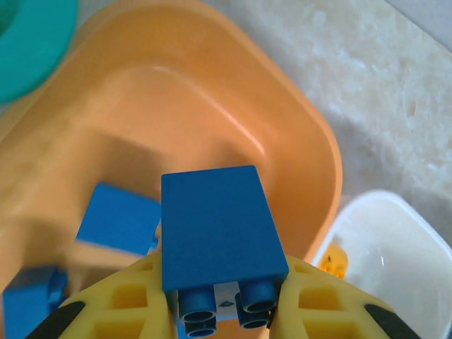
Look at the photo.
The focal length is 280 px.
(1) How wide does the small blue four-stud plastic brick at 224,272 measure? A rough figure will do. Tell me briefly.
Solution: Roughly 29mm.
(2) What length does the small blue four-stud plastic brick at 224,272 have? A rough figure will do. Tell me briefly.
Solution: About 43mm.
(3) Estimate the distance between the camera and the small blue four-stud plastic brick at 224,272. A rough figure will do. Answer in a sentence.
Solution: I'd estimate 63mm.
